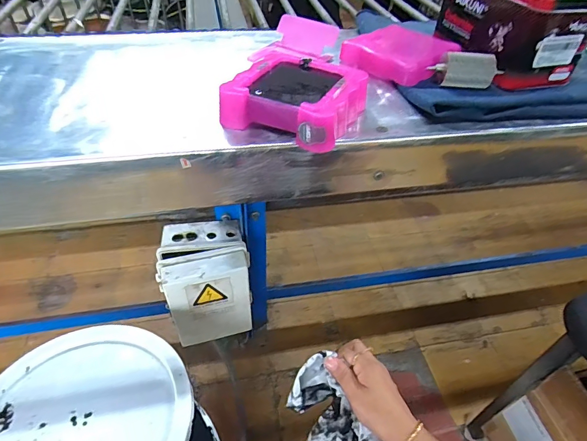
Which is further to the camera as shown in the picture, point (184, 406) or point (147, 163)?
point (184, 406)

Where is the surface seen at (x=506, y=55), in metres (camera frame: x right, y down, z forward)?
(0.226, -0.175, 0.410)

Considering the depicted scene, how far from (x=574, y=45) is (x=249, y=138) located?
35.4 centimetres

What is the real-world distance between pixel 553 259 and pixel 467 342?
0.39 m

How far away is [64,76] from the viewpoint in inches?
16.21

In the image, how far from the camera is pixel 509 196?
54.19 inches

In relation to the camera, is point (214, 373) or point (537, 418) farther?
point (214, 373)

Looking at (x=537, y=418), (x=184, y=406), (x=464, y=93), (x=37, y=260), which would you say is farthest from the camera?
(x=37, y=260)

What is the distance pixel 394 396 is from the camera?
0.43 metres

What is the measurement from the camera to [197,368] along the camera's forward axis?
0.93m

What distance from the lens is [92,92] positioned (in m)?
0.39

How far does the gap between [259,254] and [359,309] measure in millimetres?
398

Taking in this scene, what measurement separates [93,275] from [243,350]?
49.0 cm

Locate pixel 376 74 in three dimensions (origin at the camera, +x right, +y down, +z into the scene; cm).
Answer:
(9.5, -16.7, 44.2)

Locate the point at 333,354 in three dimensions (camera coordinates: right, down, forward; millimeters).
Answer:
(49, 163, 472)

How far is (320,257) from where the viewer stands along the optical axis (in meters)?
1.23

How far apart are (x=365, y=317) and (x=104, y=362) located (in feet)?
2.16

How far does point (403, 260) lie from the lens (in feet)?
4.11

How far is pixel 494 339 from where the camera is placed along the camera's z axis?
1014 mm

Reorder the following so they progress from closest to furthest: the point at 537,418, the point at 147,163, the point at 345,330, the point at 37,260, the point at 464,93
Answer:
the point at 147,163 < the point at 464,93 < the point at 537,418 < the point at 345,330 < the point at 37,260

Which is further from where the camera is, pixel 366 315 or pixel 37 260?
pixel 37 260

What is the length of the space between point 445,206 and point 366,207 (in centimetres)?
29.3

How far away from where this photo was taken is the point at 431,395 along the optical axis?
929 mm
